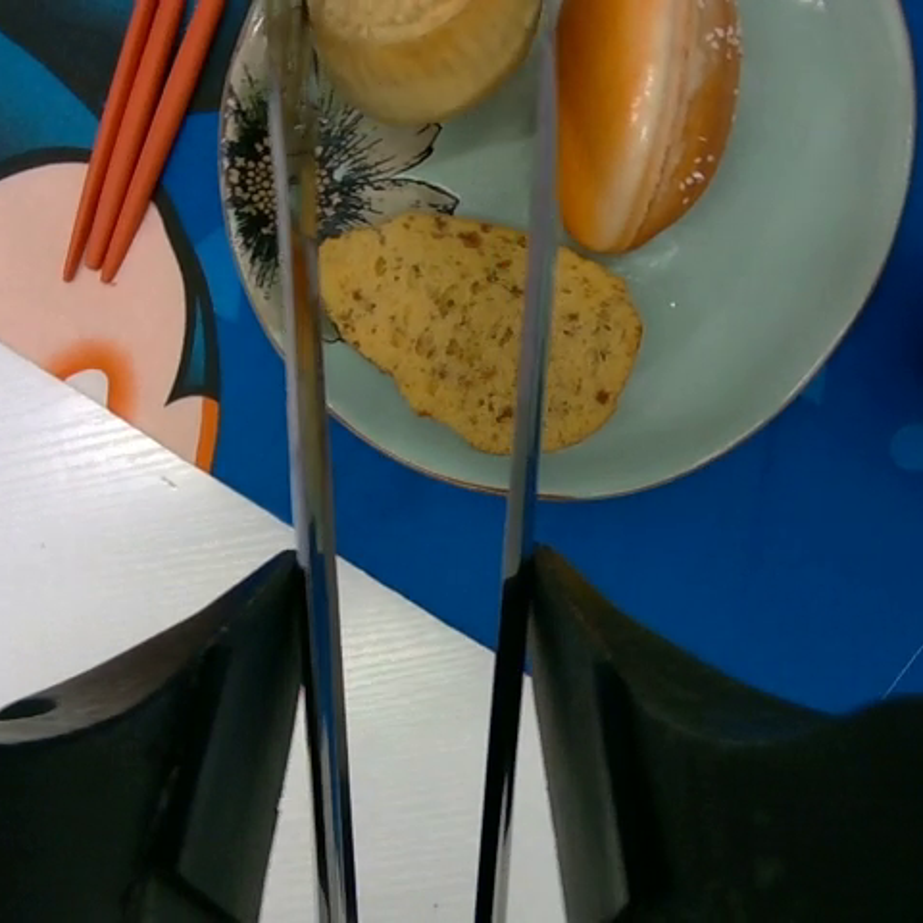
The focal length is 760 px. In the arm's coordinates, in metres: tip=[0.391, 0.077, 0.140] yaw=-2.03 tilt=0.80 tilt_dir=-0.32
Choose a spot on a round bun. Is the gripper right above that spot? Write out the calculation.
Round bun: at (647, 68)
Spot straight below the gripper: (475, 496)
Gap right in the image ~ 0.050 m
Gap up in the image ~ 0.114 m
Image right, in the arm's axes = (cos(yaw), sin(yaw)) = (cos(-2.03), sin(-2.03)) = (-0.443, -0.896)
Image up, in the arm's axes = (-sin(yaw), cos(yaw)) = (0.896, -0.443)
Move = gap right * image right + gap up * image up = 0.050 * (-0.443, -0.896) + 0.114 * (0.896, -0.443) = (0.080, -0.095) m
Goal = tip + move = (0.391, 0.077) + (0.080, -0.095) = (0.471, -0.018) m
Distance to move = sqrt(0.080**2 + (-0.095)**2) = 0.124 m
Lined up (within 0.02 m)? 0.124 >= 0.02, so no
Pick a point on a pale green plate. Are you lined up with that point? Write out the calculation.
Pale green plate: at (754, 287)
Spot straight below the gripper: (475, 496)
Gap right in the image ~ 0.086 m
Gap up in the image ~ 0.065 m
Image right, in the arm's axes = (cos(yaw), sin(yaw)) = (cos(-2.03), sin(-2.03)) = (-0.443, -0.896)
Image up, in the arm's axes = (-sin(yaw), cos(yaw)) = (0.896, -0.443)
Move = gap right * image right + gap up * image up = 0.086 * (-0.443, -0.896) + 0.065 * (0.896, -0.443) = (0.020, -0.106) m
Goal = tip + move = (0.391, 0.077) + (0.020, -0.106) = (0.411, -0.029) m
Distance to move = sqrt(0.020**2 + (-0.106)**2) = 0.108 m
Lined up (within 0.02 m)? 0.108 >= 0.02, so no
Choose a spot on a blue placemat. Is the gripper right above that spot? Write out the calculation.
Blue placemat: at (860, 556)
Spot straight below the gripper: (475, 496)
Gap right in the image ~ 0.125 m
Gap up in the image ~ -0.020 m
Image right, in the arm's axes = (cos(yaw), sin(yaw)) = (cos(-2.03), sin(-2.03)) = (-0.443, -0.896)
Image up, in the arm's axes = (-sin(yaw), cos(yaw)) = (0.896, -0.443)
Move = gap right * image right + gap up * image up = 0.125 * (-0.443, -0.896) + (-0.020) * (0.896, -0.443) = (-0.073, -0.103) m
Goal = tip + move = (0.391, 0.077) + (-0.073, -0.103) = (0.318, -0.026) m
Distance to move = sqrt((-0.073)**2 + (-0.103)**2) = 0.126 m
Lined up (within 0.02 m)? 0.126 >= 0.02, so no
